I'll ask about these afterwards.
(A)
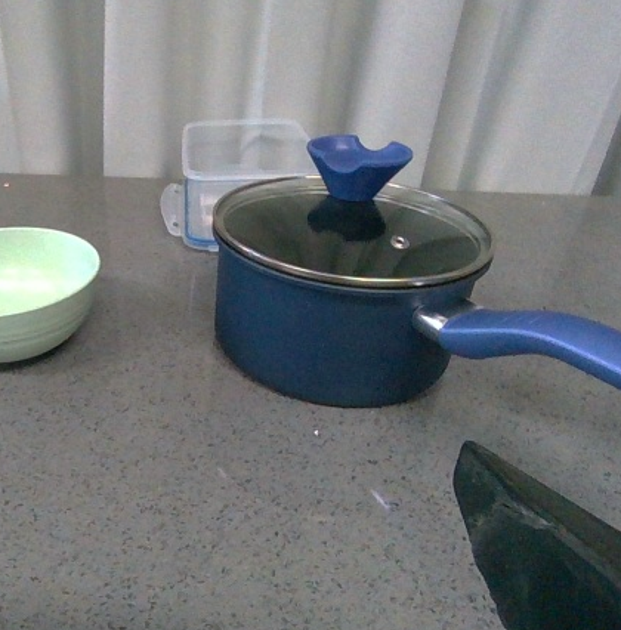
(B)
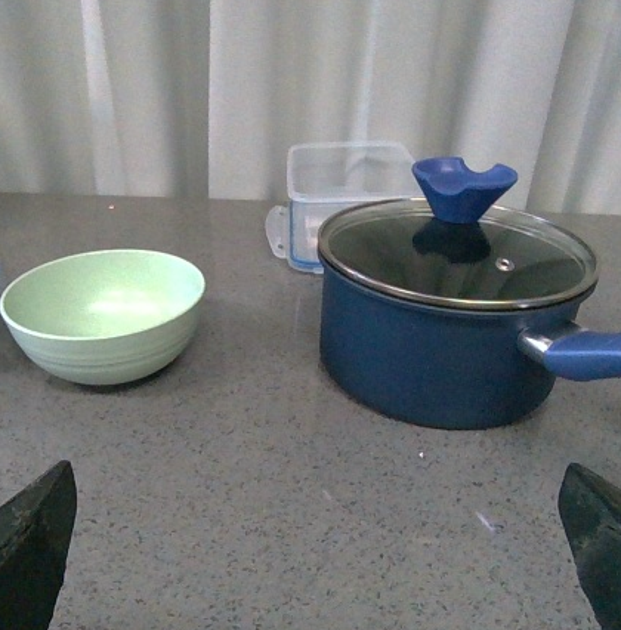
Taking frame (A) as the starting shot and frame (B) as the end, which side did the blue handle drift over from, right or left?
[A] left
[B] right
A
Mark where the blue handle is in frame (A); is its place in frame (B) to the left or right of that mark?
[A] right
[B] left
A
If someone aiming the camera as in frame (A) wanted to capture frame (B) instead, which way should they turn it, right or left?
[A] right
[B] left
B
